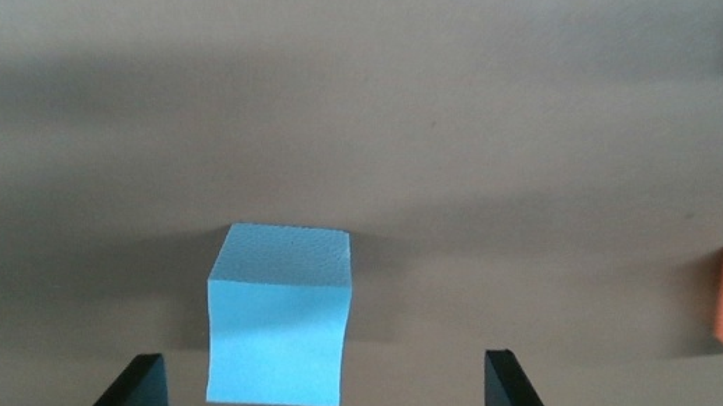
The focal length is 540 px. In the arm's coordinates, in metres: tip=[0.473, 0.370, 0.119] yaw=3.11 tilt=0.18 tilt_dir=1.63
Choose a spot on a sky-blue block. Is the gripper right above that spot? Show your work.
Sky-blue block: pixel (279, 285)
Spot straight below the gripper: (334, 215)
Offset right in the picture ≈ -0.021 m
Offset up in the picture ≈ -0.005 m
Picture right, in the arm's axes = (cos(yaw), sin(yaw)) = (cos(3.11), sin(3.11)) = (-1.000, 0.032)
Picture up, in the arm's axes = (-sin(yaw), cos(yaw)) = (-0.032, -1.000)
Move = offset right × picture right + offset up × picture up = -0.021 × (-1.000, 0.032) + (-0.005) × (-0.032, -1.000) = (0.021, 0.004) m
Goal = tip + move = (0.473, 0.370) + (0.021, 0.004) = (0.494, 0.374) m
Length of the move = √(0.021² + 0.004²) = 0.021 m
Lined up (within 0.02 m)? 0.021 ≥ 0.02, so no
